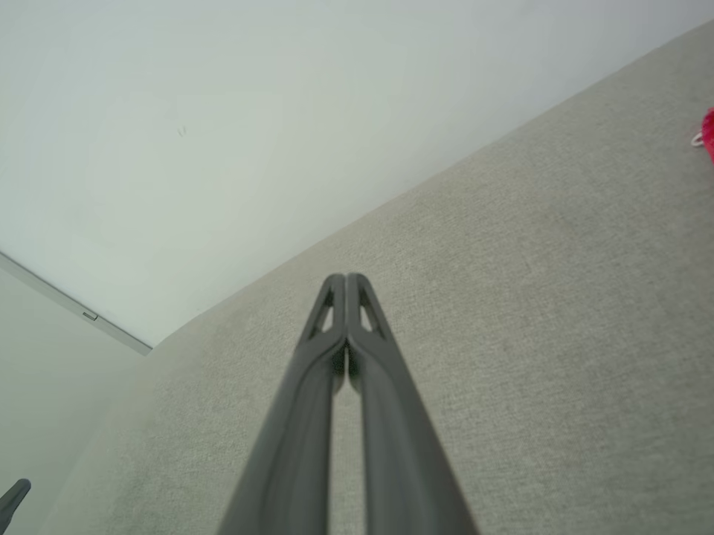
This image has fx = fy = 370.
Ranking the spot at pixel (x=30, y=270) and the spot at pixel (x=248, y=173) by depth, the farther comes out as the spot at pixel (x=30, y=270).
The spot at pixel (x=712, y=420) sits 152 millimetres from the camera.
From the viewpoint of this photo, the spot at pixel (x=693, y=507) is 141 millimetres away.
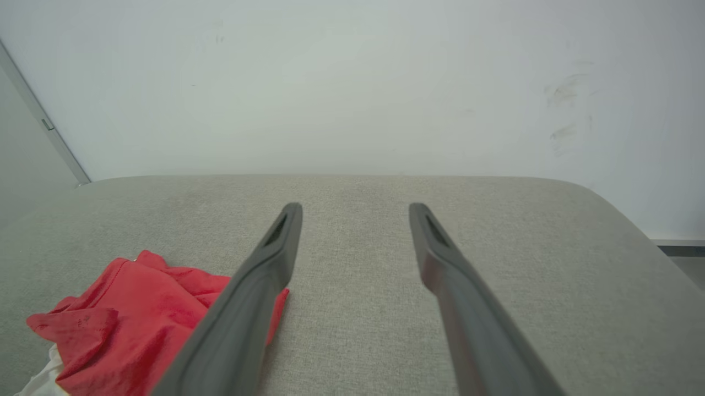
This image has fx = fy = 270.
Ranking the spot at pixel (x=538, y=320) and the spot at pixel (x=301, y=264) by depth, the farther comes out as the spot at pixel (x=301, y=264).
The spot at pixel (x=174, y=58) sits 629 millimetres from the camera.
From the viewpoint of this photo, the spot at pixel (x=259, y=201) is 453 millimetres away.
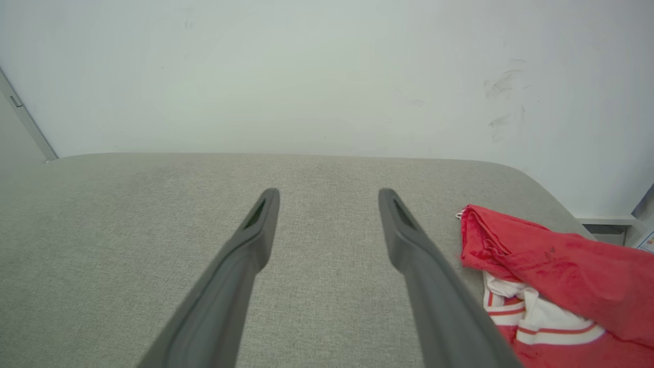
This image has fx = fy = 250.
Ranking the spot at pixel (x=328, y=302) and the spot at pixel (x=253, y=255) by depth, the farther comes out as the spot at pixel (x=328, y=302).
The spot at pixel (x=128, y=194) sits 408 millimetres from the camera.
From the viewpoint of this photo, the spot at pixel (x=174, y=234) is 324 millimetres away.
